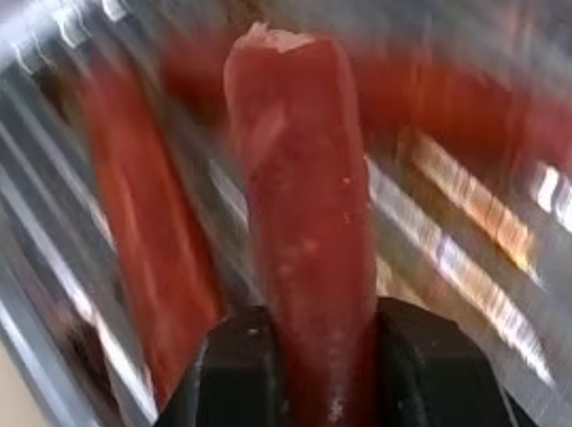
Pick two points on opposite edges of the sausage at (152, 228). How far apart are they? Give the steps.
True size: about 1.6 cm
Edges: (112, 239), (195, 218)
Apparent size = sqrt((195 - 112)^2 + (239 - 218)^2) = 86 px
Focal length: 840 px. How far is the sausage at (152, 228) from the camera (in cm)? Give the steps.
Depth = focal length * true size / apparent size = 840 * 1.6 / 86 = 15.6 cm
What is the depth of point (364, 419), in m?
0.084
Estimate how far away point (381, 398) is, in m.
0.085
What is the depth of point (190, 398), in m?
0.074
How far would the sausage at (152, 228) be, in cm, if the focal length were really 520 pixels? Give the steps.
Depth = focal length * true size / apparent size = 520 * 1.6 / 86 = 9.7 cm
